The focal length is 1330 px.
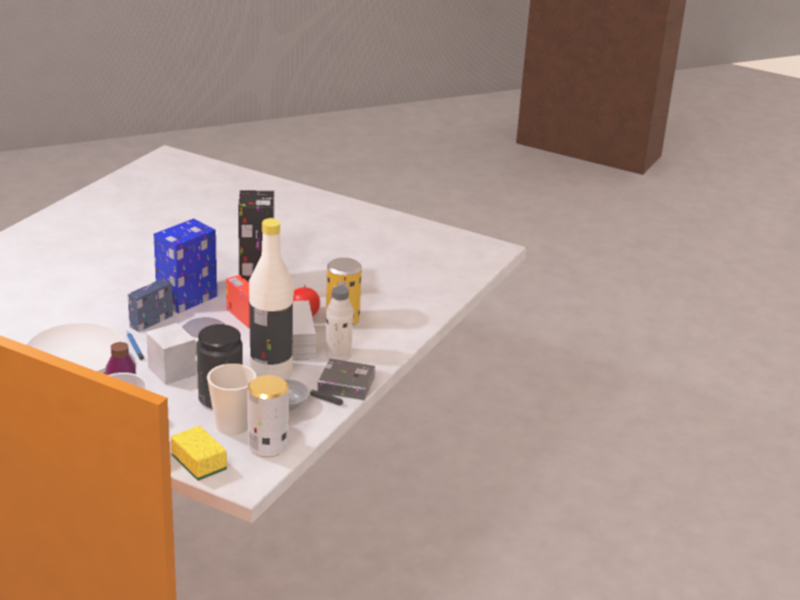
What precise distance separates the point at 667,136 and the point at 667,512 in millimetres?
2526

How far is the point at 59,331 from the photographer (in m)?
2.431

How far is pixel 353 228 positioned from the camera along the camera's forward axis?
291.8 cm

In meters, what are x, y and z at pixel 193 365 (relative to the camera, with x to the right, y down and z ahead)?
(-0.367, 0.116, 2.367)

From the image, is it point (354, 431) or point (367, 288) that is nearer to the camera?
point (367, 288)

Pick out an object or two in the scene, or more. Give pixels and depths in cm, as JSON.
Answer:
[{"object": "screwdriver", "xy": [326, 397], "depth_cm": 232.2}, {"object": "can", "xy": [268, 415], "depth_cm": 213.5}]

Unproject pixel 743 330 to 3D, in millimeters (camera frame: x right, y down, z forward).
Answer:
(1074, 95, 4168)

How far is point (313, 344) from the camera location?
243.1 cm

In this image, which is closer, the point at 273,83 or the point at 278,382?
the point at 278,382

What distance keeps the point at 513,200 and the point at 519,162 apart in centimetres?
35.4

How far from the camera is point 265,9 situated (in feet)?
17.184

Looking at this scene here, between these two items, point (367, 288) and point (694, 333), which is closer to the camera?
point (367, 288)

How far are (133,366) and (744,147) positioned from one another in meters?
3.806

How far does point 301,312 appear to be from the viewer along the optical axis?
2.482 meters

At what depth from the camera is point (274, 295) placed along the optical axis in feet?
7.483

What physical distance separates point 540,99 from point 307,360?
119.26 inches

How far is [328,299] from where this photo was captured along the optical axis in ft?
8.304

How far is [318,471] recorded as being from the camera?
343.1 cm
